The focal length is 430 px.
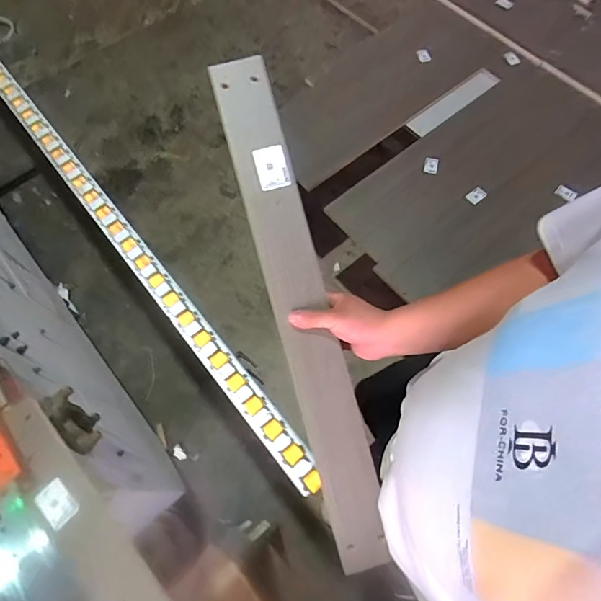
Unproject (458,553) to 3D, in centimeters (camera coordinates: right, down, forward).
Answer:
(11.5, 18.3, 31.6)

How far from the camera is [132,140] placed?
2.025m

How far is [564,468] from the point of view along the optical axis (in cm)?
25.2

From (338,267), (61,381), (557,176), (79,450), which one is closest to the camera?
(79,450)

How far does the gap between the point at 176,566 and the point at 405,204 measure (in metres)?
1.356

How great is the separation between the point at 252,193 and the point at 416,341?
0.302m

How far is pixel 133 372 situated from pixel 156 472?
55.1 centimetres

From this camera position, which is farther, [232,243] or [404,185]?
[232,243]

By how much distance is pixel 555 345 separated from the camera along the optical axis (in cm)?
28.4

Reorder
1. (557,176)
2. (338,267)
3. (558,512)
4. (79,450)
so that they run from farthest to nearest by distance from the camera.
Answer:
(338,267) > (557,176) > (79,450) > (558,512)

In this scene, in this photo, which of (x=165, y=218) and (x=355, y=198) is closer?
(x=355, y=198)

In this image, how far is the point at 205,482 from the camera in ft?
4.722

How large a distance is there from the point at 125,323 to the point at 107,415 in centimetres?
77.8

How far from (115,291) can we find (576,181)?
175.0 cm

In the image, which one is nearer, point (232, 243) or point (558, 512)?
point (558, 512)

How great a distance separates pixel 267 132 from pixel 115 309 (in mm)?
1410

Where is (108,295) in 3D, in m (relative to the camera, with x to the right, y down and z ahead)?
(-0.798, -0.022, 1.806)

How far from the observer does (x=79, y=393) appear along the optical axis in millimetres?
1028

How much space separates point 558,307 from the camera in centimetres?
29.9

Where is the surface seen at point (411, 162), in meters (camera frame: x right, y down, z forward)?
(0.368, -0.459, 1.444)

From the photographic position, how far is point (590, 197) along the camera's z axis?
39.1 centimetres

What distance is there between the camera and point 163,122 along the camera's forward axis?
208.6cm

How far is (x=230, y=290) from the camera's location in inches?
69.33
